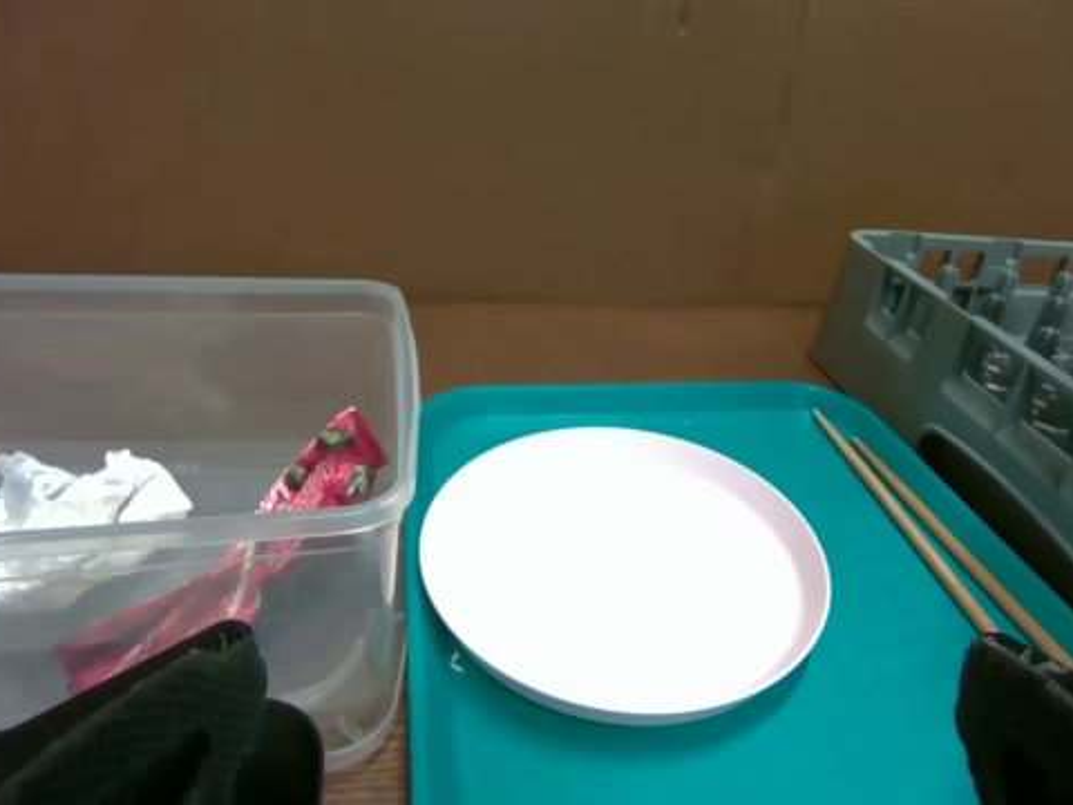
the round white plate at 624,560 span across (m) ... 0.18
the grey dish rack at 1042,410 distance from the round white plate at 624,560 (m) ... 0.24
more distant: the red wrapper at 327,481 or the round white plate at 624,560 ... round white plate
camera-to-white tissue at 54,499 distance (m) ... 0.29
